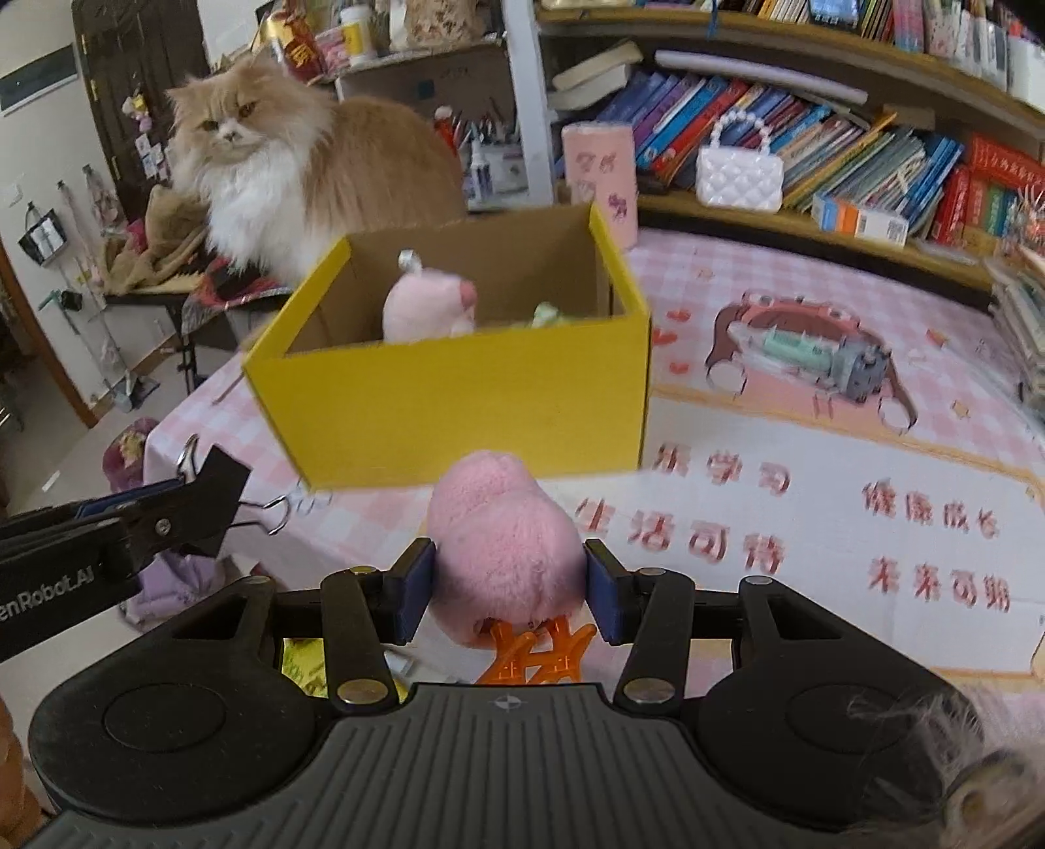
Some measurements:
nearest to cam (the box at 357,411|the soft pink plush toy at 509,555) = The soft pink plush toy.
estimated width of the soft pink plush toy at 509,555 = 0.037 m.
